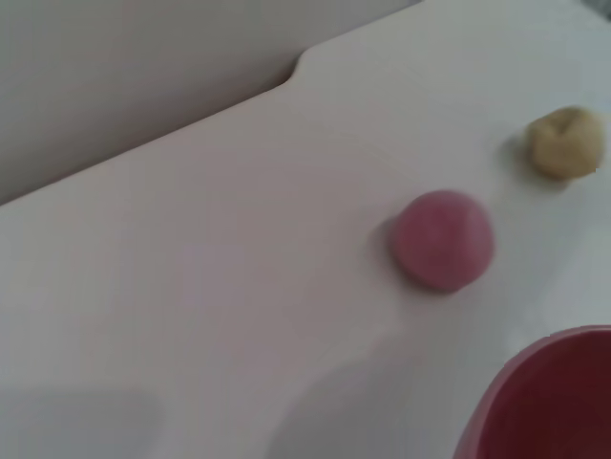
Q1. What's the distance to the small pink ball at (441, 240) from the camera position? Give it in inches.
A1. 13.9 in.

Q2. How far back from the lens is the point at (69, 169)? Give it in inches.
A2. 15.5 in.

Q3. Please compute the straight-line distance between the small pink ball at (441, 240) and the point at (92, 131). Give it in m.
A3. 0.236 m.

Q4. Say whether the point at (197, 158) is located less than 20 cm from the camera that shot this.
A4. No.

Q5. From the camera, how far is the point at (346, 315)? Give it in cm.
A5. 34.7 cm.

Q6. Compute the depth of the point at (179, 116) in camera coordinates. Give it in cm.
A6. 43.9 cm.

